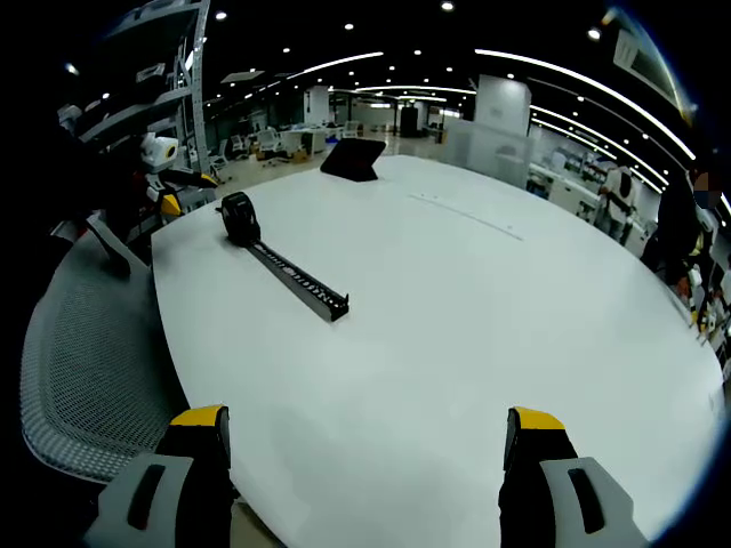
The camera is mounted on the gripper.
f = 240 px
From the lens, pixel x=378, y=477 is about 137mm away.
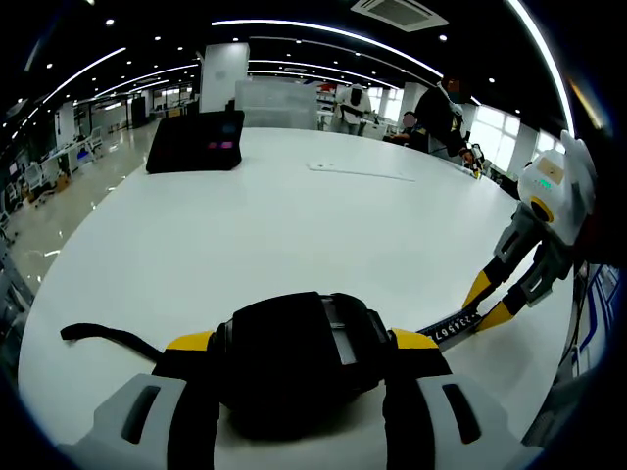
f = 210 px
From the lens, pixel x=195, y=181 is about 344mm away.
